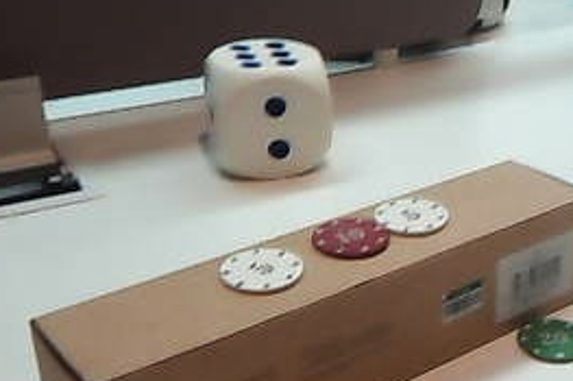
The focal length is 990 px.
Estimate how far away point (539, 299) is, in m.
0.54
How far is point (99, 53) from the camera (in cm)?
77.1
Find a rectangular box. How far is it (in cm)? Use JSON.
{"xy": [175, 375], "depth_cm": 40.2}
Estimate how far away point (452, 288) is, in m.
0.49
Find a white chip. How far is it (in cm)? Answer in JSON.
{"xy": [262, 271], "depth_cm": 45.6}
